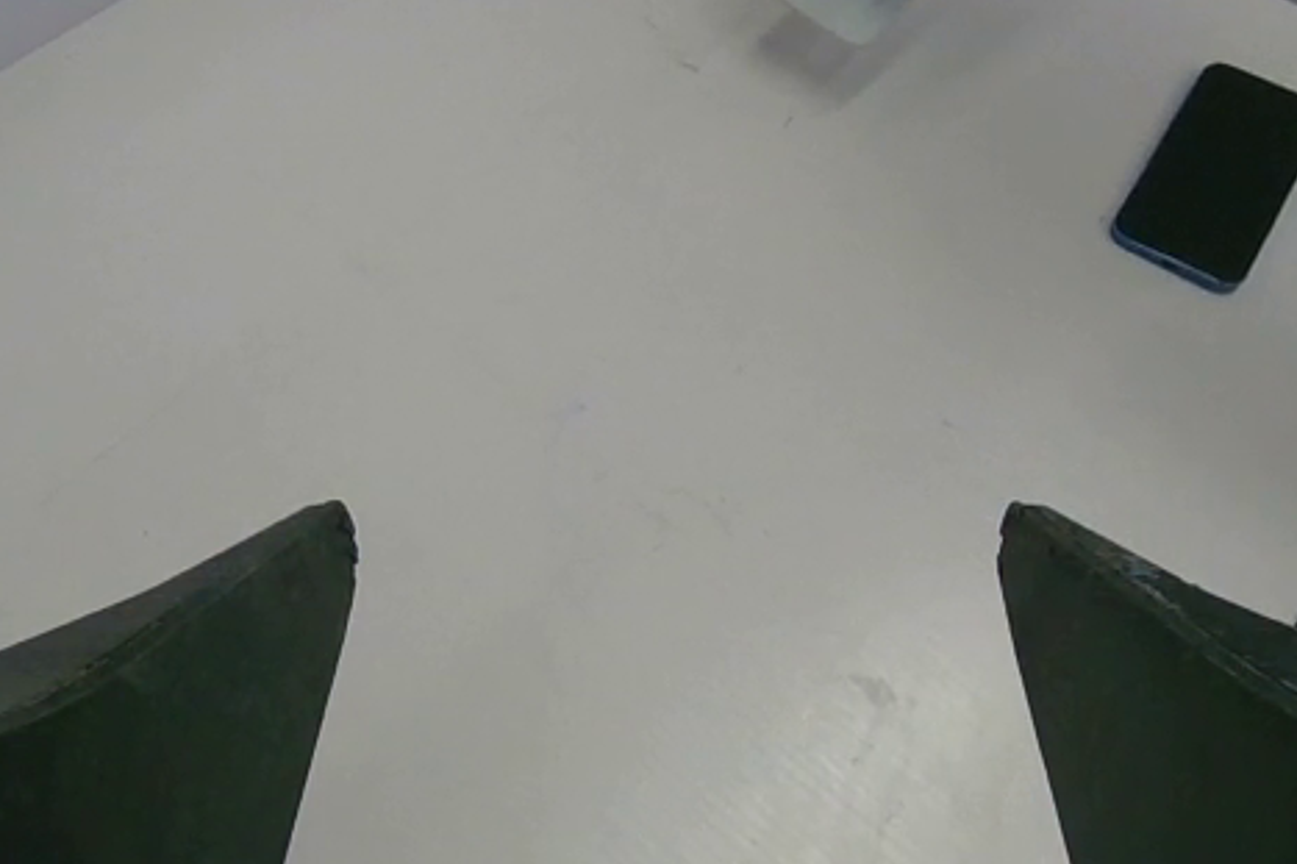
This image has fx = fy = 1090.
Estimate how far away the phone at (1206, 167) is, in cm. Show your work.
Actual size ≈ 6.8 cm
Opposite edges: (1163, 145), (1281, 206)
Size in the image = √((1281 − 1163)² + (206 − 145)²) = 133 px
Distance = focal length × actual size ÷ size in the image = 1090 × 6.8 ÷ 133 = 55.7 cm
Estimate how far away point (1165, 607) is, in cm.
10.2
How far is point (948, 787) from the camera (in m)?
0.43
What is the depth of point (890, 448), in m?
0.50
